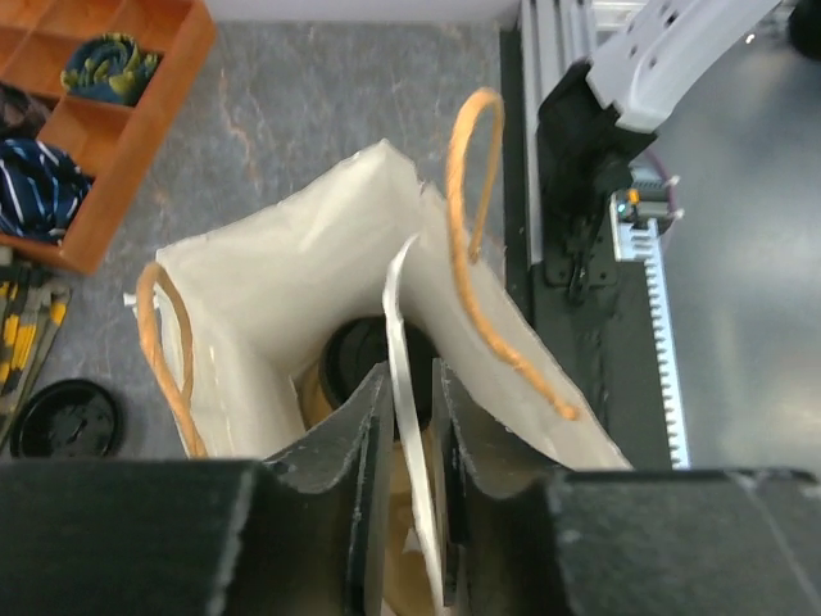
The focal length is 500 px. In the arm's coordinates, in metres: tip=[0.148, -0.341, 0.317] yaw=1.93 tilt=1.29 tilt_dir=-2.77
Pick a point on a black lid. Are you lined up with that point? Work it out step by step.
Black lid: at (72, 417)
Going straight down, the gripper lands at: (435, 473)
Gap right in the picture ≈ -0.322 m
Gap up in the picture ≈ 0.047 m
Picture right, in the arm's axes = (cos(yaw), sin(yaw)) = (cos(1.93), sin(1.93)) = (-0.352, 0.936)
Picture up, in the arm's axes = (-sin(yaw), cos(yaw)) = (-0.936, -0.352)
Move = gap right × picture right + gap up × picture up = -0.322 × (-0.352, 0.936) + 0.047 × (-0.936, -0.352) = (0.069, -0.318) m
Target = tip + move = (0.148, -0.341) + (0.069, -0.318) = (0.217, -0.659) m
Distance to move = √(0.069² + (-0.318)²) = 0.325 m
Lined up (within 0.02 m)? 0.325 ≥ 0.02, so no
